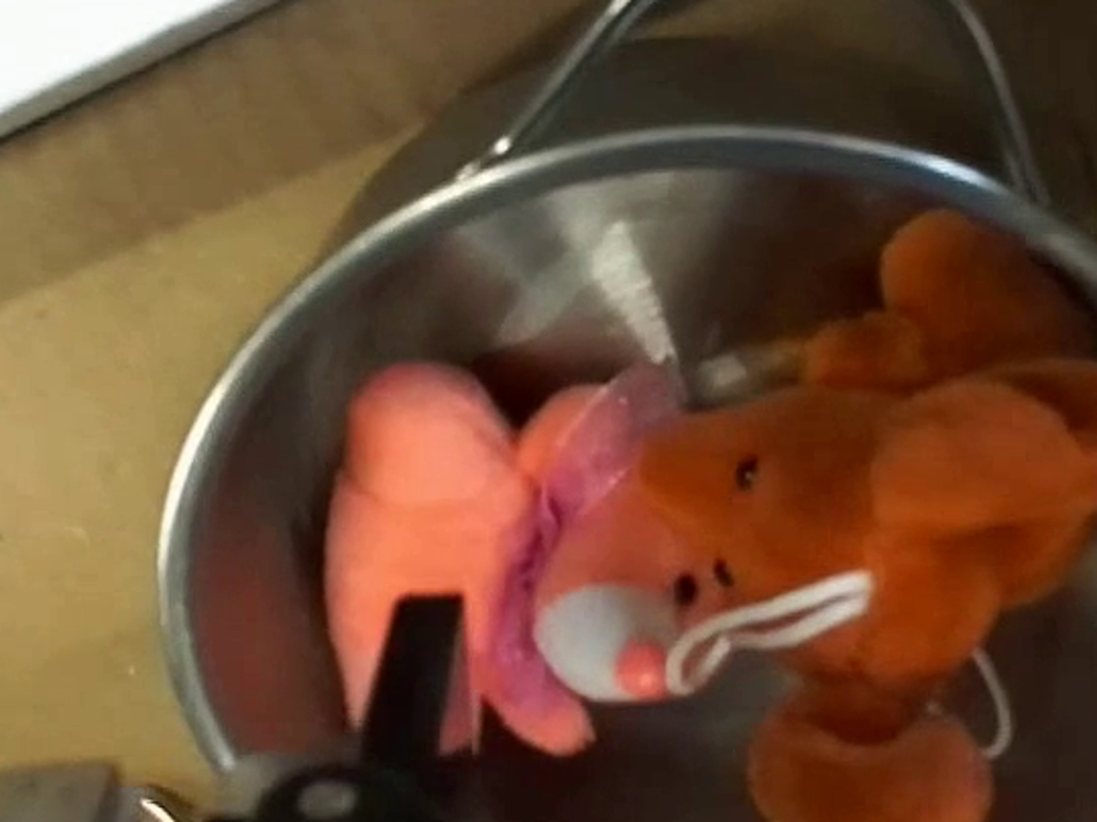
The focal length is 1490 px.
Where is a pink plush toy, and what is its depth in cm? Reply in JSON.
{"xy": [485, 511], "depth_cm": 18.4}
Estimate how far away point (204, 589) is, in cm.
17.2
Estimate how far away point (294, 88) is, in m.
0.192
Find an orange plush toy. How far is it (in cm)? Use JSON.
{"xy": [884, 495], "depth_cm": 15.8}
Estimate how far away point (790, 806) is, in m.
0.170
